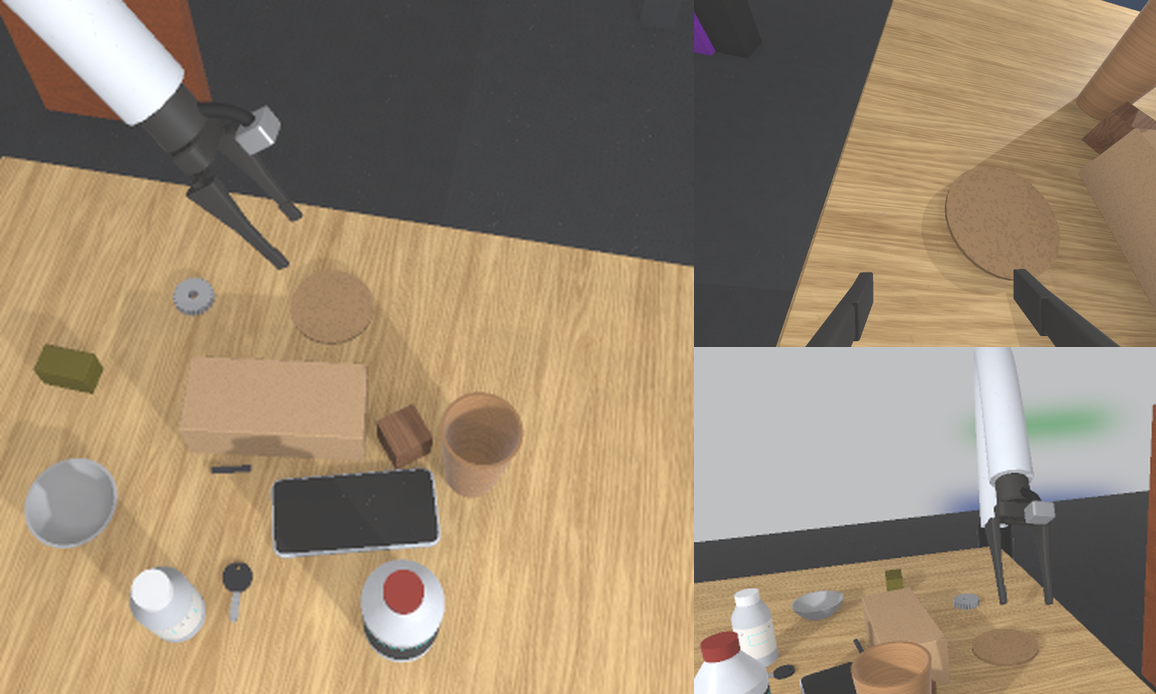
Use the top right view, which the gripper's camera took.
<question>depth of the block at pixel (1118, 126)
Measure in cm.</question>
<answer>21 cm</answer>
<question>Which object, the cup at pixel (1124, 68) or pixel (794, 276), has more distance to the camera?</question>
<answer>pixel (794, 276)</answer>
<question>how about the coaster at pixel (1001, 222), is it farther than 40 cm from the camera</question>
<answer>no</answer>
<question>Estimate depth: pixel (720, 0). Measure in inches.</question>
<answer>48 in</answer>
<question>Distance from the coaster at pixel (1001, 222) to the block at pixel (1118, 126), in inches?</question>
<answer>6 in</answer>
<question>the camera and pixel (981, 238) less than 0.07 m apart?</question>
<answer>no</answer>
